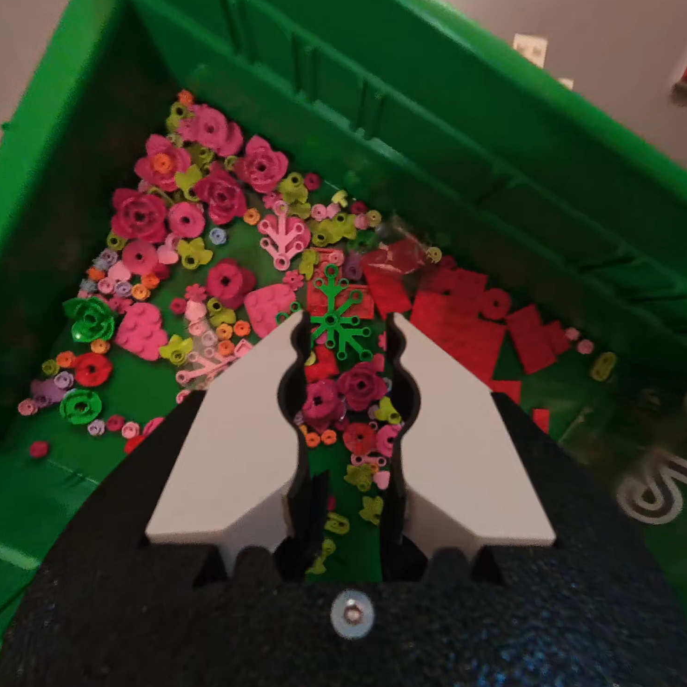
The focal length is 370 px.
The spot at column 206, row 376 appears at a camera distance of 18.1 cm.
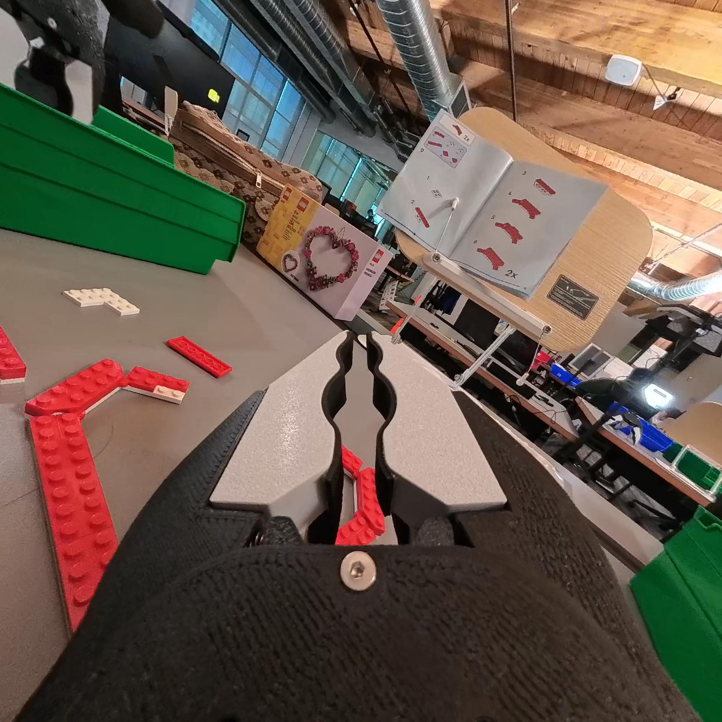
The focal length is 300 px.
The red plate assembly at column 74, row 488 appears at a camera distance of 12.2 cm.
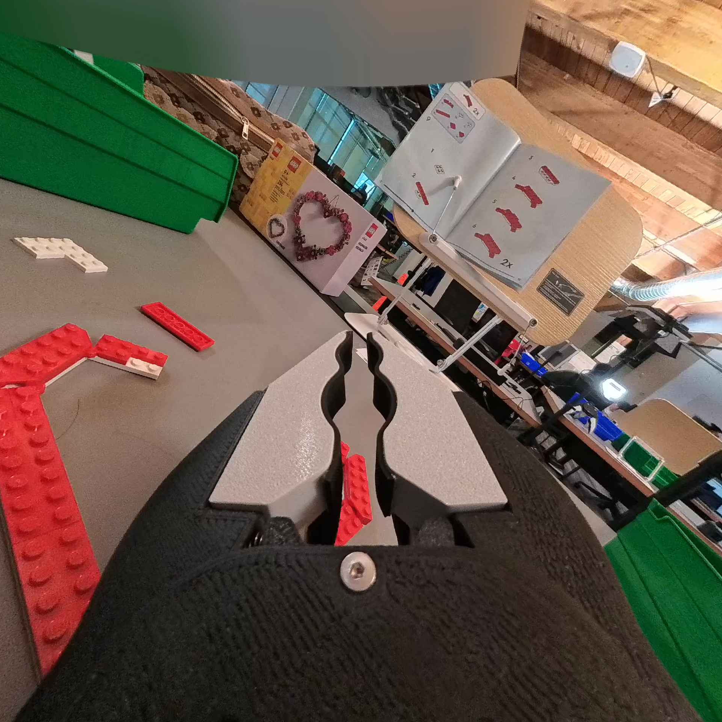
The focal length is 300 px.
The green bin at column 97, row 148 appears at a camera distance of 23.5 cm.
